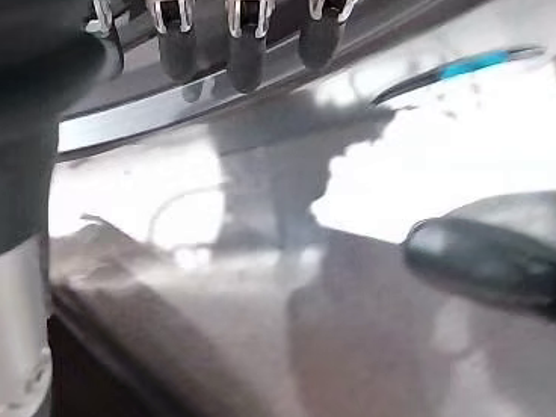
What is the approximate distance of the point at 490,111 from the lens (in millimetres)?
500

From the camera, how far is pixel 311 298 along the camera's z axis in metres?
0.528

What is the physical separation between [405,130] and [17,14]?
495mm

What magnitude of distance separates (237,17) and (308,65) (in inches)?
1.24

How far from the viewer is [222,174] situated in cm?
53.4

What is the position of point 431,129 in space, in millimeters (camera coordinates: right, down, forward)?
(148, -79, 511)

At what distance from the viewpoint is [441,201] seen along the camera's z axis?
513mm

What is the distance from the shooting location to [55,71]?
5.6cm

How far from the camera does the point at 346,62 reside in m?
0.239

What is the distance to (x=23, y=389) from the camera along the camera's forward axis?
0.077 meters

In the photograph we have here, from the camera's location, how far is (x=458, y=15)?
0.212 metres

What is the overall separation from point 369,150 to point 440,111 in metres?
0.074

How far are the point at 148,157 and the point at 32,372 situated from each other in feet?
1.591

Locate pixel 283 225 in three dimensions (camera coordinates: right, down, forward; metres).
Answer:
(0.004, 0.019, 0.530)

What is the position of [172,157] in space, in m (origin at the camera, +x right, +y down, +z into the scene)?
(-0.121, -0.059, 0.539)

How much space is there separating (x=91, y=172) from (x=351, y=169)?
0.302 metres

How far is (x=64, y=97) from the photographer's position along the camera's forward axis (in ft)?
0.192
